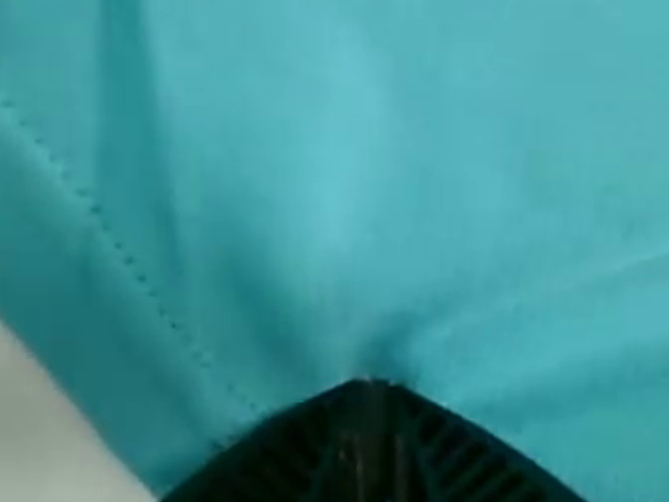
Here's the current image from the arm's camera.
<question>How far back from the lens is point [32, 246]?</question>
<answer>roughly 120 mm</answer>
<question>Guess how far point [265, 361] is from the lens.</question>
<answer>roughly 127 mm</answer>
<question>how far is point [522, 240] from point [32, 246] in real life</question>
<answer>roughly 64 mm</answer>
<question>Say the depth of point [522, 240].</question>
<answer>roughly 121 mm</answer>
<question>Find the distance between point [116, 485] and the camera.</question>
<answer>roughly 137 mm</answer>
